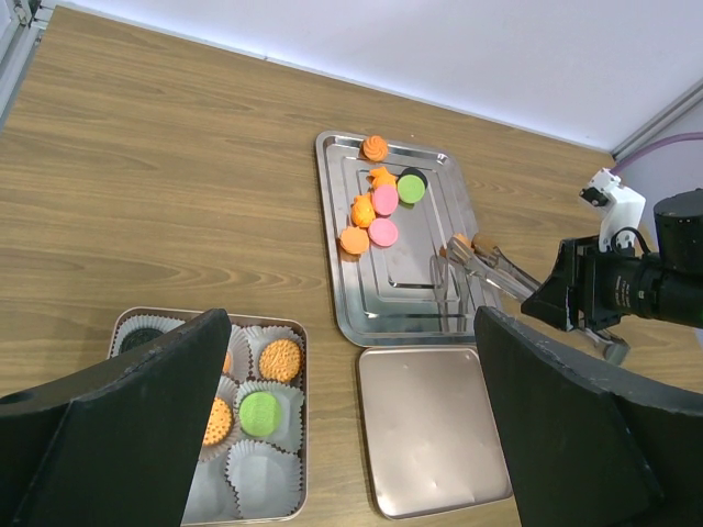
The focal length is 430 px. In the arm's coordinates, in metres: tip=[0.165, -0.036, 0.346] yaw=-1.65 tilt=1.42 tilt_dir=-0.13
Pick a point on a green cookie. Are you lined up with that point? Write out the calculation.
Green cookie: at (259, 408)
Spot straight below the gripper: (243, 441)
Offset right in the image ≈ 0.013 m
Offset up in the image ≈ 0.030 m
Image right, in the arm's axes = (cos(yaw), sin(yaw)) = (cos(-1.65), sin(-1.65)) = (-0.079, -0.997)
Image up, in the arm's axes = (-sin(yaw), cos(yaw)) = (0.997, -0.079)
Move = offset right × image right + offset up × image up = 0.013 × (-0.079, -0.997) + 0.030 × (0.997, -0.079) = (0.029, -0.015) m
New position = tip + move = (0.165, -0.036) + (0.029, -0.015) = (0.194, -0.051) m
Length of the move = √(0.029² + (-0.015)²) = 0.033 m
Lined up (within 0.02 m)? 0.033 ≥ 0.02, so no
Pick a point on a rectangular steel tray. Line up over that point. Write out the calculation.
Rectangular steel tray: at (387, 302)
Spot straight below the gripper: (243, 441)
Offset right in the image ≈ 0.165 m
Offset up in the image ≈ 0.181 m
Image right, in the arm's axes = (cos(yaw), sin(yaw)) = (cos(-1.65), sin(-1.65)) = (-0.079, -0.997)
Image up, in the arm's axes = (-sin(yaw), cos(yaw)) = (0.997, -0.079)
Move = offset right × image right + offset up × image up = 0.165 × (-0.079, -0.997) + 0.181 × (0.997, -0.079) = (0.167, -0.179) m
New position = tip + move = (0.165, -0.036) + (0.167, -0.179) = (0.332, -0.215) m
Length of the move = √(0.167² + (-0.179)²) = 0.245 m
Lined up to begin with (within 0.02 m)? 0.245 ≥ 0.02, so no
